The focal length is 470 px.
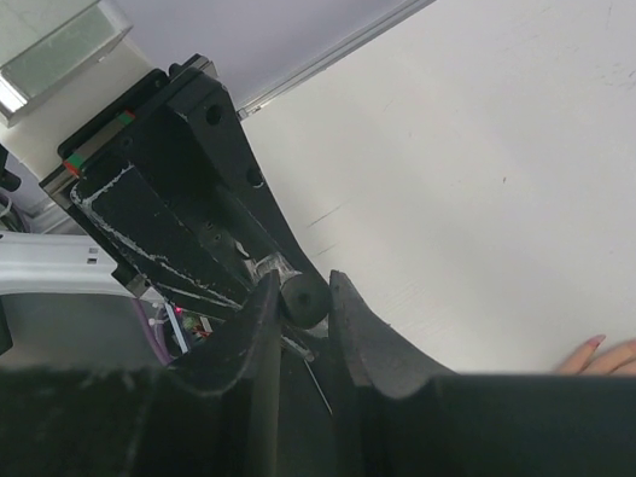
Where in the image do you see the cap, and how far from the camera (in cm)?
(307, 303), 12.8 cm

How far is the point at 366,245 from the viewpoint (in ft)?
1.86

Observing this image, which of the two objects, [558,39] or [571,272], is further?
[558,39]

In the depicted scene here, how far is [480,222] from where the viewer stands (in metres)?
0.54

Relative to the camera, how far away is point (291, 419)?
1.685 ft

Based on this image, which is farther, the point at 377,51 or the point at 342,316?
the point at 377,51

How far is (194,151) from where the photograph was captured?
19.4cm

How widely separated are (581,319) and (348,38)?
1.659 ft

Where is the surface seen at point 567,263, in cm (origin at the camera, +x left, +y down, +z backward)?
(-26.5, 2.7, -50.2)

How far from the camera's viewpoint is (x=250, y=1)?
0.61 m

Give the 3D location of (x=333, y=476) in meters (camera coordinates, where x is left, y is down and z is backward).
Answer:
(-0.016, 0.241, -0.481)

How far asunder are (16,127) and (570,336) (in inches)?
19.64

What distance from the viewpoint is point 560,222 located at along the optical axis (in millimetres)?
519

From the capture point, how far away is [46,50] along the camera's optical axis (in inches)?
4.54

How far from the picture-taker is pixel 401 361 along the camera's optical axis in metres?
0.08

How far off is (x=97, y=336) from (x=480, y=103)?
58.1cm

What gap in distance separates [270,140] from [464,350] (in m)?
0.38

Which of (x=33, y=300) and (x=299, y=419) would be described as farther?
(x=33, y=300)
